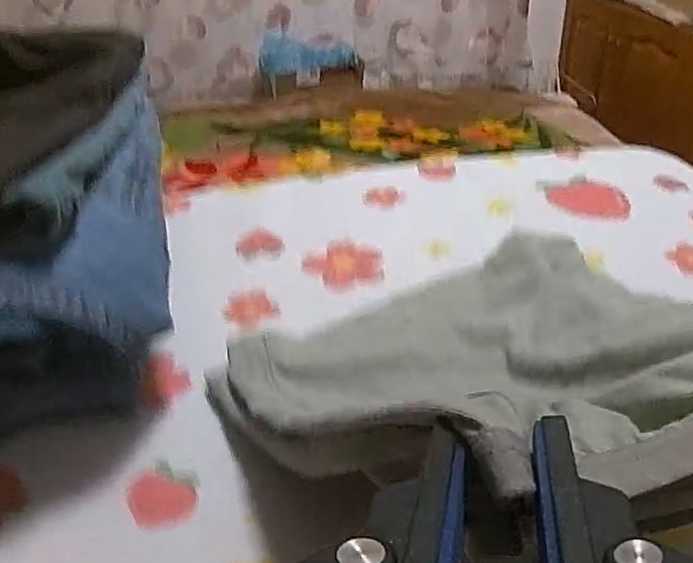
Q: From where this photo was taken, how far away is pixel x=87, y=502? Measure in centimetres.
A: about 26.0cm
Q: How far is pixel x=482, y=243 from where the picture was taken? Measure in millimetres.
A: about 438mm
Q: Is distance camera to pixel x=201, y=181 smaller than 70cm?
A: no
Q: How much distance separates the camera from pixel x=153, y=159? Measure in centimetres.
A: about 35.4cm
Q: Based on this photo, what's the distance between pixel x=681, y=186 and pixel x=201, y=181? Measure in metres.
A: about 0.896m
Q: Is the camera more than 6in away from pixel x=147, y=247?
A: yes
